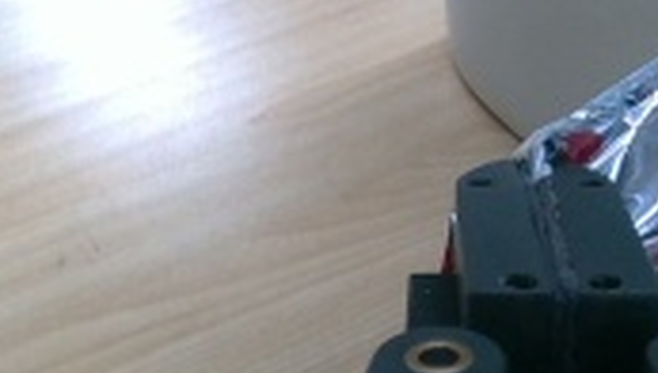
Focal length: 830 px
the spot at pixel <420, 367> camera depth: 76 mm
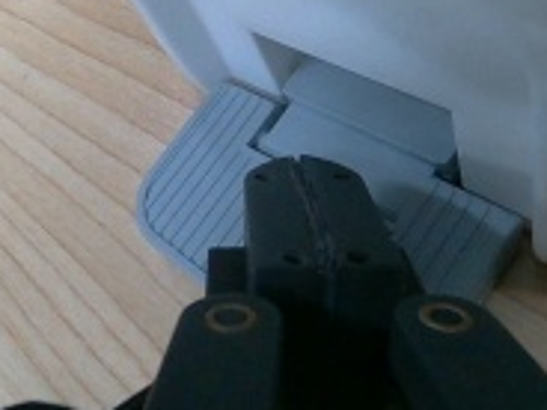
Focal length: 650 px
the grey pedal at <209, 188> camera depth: 129 mm
